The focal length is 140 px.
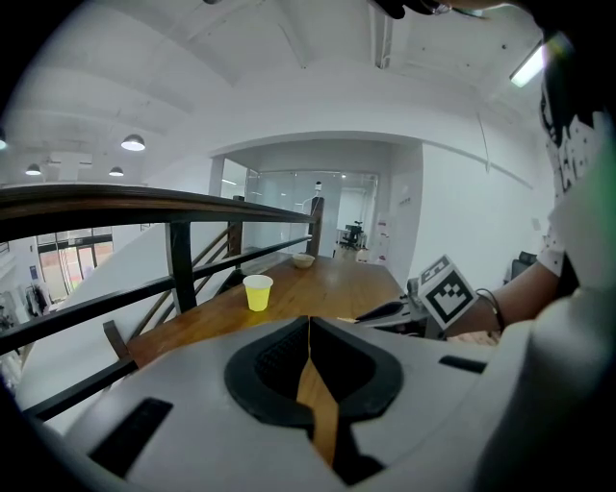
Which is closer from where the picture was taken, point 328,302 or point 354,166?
point 328,302

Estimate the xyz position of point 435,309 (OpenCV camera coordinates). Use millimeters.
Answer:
(166, 82, 141)

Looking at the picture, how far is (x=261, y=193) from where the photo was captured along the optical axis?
13.835 feet

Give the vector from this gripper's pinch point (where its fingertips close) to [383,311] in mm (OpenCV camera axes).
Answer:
(140, 73, 135)

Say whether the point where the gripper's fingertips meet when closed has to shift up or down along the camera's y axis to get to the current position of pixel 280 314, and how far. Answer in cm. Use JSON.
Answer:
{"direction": "down", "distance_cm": 12.2}

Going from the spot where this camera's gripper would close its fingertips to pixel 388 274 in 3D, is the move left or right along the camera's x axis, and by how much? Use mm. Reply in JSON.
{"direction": "right", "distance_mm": 451}

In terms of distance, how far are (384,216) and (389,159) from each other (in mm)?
1510

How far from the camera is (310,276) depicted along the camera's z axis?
0.624m

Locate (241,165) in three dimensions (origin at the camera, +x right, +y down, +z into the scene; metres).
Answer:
(-1.739, -2.146, 3.399)

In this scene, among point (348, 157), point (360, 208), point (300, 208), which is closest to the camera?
point (348, 157)

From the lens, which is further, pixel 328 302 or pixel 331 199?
pixel 331 199

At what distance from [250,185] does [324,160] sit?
2211mm

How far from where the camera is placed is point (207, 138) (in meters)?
2.186

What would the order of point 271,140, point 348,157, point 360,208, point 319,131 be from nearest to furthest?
1. point 319,131
2. point 271,140
3. point 348,157
4. point 360,208

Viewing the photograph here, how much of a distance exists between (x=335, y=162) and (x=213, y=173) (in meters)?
2.801

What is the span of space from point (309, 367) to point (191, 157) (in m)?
4.163

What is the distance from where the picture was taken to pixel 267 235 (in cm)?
427.7

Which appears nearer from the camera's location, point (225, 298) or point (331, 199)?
point (225, 298)

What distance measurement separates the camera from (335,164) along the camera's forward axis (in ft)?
10.632

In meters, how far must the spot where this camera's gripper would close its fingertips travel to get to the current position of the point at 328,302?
0.349

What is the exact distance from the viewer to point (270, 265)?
306.0cm

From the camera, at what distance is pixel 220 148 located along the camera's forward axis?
6.946 ft

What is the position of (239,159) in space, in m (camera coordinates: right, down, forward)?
(-1.696, -2.204, 3.161)

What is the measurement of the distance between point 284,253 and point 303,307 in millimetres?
3648

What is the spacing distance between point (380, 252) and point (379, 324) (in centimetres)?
285.5

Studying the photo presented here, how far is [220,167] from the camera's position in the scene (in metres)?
2.739

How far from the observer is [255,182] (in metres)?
4.077
